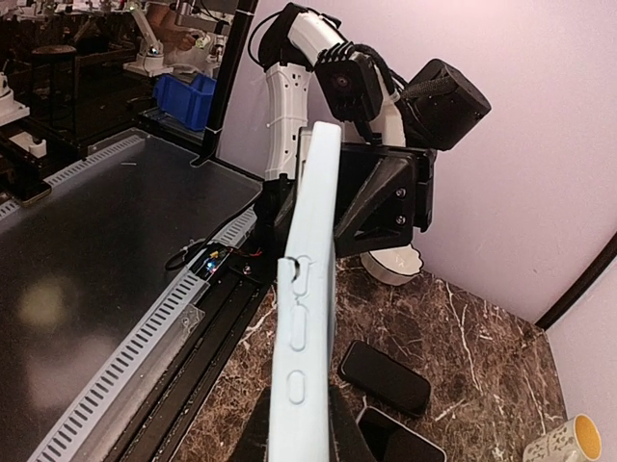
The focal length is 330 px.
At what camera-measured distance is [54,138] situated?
59.8cm

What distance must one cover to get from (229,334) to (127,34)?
3864 millimetres

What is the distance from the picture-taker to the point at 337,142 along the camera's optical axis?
124 mm

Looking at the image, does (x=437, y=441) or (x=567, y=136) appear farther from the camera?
(x=567, y=136)

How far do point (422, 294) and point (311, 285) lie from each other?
63.1 centimetres

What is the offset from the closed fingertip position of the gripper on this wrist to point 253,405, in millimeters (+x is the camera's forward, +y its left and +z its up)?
(270, 57, -161)

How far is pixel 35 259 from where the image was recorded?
0.390 m

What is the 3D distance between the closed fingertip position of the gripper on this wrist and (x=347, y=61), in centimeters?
18.2

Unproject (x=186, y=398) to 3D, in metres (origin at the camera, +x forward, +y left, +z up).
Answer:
(0.341, 0.134, -0.198)

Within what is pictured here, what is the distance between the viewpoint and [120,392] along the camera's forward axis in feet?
1.028

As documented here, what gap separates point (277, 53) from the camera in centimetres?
46.7

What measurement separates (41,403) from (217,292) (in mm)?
297

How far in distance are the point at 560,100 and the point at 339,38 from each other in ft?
1.602

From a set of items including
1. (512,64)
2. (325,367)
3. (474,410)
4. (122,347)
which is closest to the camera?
(325,367)

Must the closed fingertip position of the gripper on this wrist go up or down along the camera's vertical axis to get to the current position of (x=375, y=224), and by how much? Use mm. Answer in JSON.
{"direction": "up", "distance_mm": 57}

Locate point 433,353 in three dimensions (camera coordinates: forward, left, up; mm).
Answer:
(523, -236, -215)

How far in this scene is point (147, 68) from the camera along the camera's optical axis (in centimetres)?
103.0

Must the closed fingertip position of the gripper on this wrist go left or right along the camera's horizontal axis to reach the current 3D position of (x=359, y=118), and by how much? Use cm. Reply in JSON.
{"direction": "right", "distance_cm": 4.0}

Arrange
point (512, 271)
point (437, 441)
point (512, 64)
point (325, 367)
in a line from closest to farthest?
point (325, 367), point (437, 441), point (512, 64), point (512, 271)

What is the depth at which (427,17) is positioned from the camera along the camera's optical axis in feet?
1.653

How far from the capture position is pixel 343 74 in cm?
19.1

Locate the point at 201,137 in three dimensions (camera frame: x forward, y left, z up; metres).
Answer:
(0.830, 0.259, 0.252)

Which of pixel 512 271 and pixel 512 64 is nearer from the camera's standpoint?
pixel 512 64

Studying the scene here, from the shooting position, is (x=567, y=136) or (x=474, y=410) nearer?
(x=474, y=410)

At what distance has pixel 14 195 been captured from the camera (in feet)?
1.468

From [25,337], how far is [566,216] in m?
1.027

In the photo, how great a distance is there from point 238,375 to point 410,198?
0.311m
